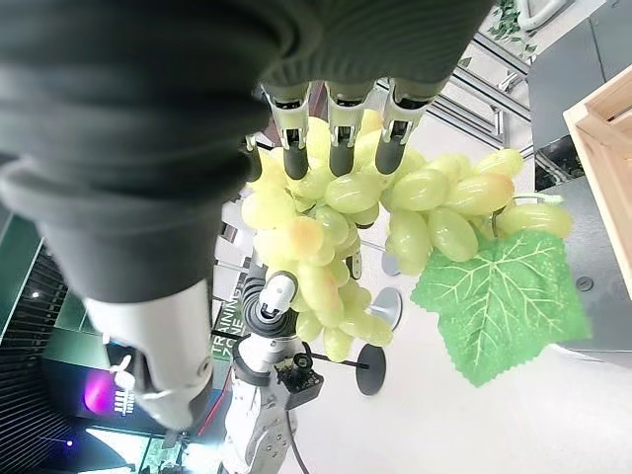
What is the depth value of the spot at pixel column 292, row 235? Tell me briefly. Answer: 7.0 inches.
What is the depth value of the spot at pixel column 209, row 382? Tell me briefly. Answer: 6.5 inches.
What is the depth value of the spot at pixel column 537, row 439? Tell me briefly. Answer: 37.2 inches.
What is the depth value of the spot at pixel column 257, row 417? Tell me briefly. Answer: 12.6 inches.
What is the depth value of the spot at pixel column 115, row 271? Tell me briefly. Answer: 2.5 inches.
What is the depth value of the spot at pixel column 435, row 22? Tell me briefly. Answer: 2.4 inches.
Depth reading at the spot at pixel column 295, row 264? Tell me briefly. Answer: The spot at pixel column 295, row 264 sits about 8.1 inches away.
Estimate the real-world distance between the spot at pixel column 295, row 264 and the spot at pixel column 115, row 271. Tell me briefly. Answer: Just about 5.7 inches.
